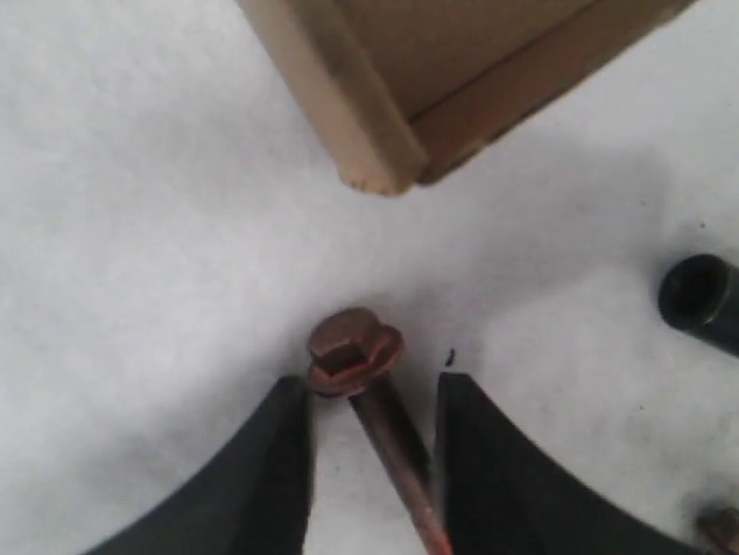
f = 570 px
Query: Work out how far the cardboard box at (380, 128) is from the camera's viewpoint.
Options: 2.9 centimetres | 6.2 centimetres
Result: 6.2 centimetres
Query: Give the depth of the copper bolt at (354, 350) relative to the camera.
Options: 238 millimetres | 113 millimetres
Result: 113 millimetres
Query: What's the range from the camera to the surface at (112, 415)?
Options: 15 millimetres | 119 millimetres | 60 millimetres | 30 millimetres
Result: 119 millimetres
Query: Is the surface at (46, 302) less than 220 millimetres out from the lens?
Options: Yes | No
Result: Yes
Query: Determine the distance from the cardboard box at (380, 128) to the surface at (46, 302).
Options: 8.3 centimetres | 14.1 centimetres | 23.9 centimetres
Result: 8.3 centimetres
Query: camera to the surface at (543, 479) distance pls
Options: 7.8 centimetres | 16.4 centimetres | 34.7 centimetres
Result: 7.8 centimetres
